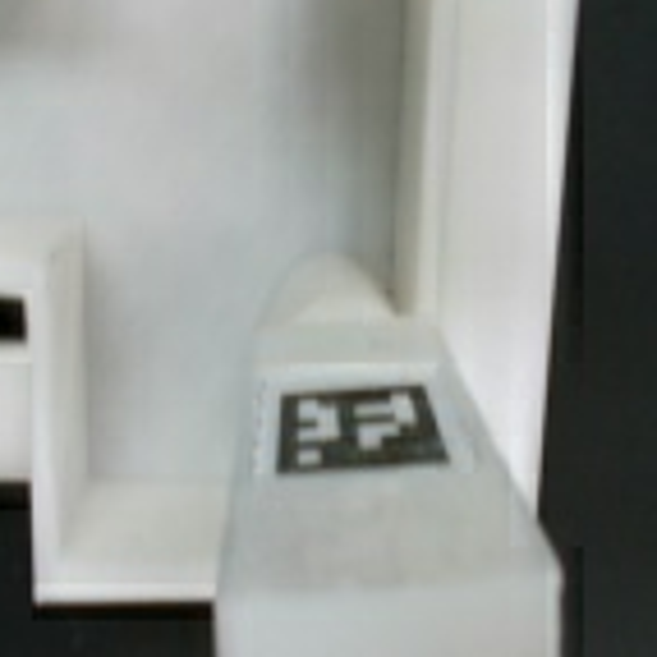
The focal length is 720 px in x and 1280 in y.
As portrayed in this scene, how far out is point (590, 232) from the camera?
0.519 feet

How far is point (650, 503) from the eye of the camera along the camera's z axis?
167 mm

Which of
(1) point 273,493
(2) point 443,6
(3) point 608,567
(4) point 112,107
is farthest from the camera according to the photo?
(3) point 608,567

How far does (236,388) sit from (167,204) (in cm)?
2.6

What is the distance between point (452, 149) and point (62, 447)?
76 mm

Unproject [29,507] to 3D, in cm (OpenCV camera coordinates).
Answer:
(-6.4, 2.2, 15.5)

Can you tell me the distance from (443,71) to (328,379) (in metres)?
0.049

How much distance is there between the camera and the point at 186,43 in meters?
0.145

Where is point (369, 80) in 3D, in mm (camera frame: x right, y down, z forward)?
(8, -28, 149)

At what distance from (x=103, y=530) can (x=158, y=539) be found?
0.42 inches

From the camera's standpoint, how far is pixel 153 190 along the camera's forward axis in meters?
0.148

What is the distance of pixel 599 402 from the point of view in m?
0.163

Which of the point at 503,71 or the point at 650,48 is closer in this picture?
the point at 503,71

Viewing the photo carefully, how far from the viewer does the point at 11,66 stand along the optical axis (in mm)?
143

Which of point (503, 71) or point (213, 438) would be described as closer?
point (503, 71)

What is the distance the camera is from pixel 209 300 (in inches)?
5.96

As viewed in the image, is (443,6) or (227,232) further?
(227,232)

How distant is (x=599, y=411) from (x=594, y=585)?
0.024 m

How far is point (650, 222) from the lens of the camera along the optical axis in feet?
0.522

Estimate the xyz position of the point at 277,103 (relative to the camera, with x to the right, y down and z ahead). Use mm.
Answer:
(-10, -25, 148)

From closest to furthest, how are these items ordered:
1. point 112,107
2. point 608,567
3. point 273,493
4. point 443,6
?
point 273,493, point 443,6, point 112,107, point 608,567

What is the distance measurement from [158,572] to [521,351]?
0.069 metres

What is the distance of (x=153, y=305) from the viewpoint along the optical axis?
0.150m
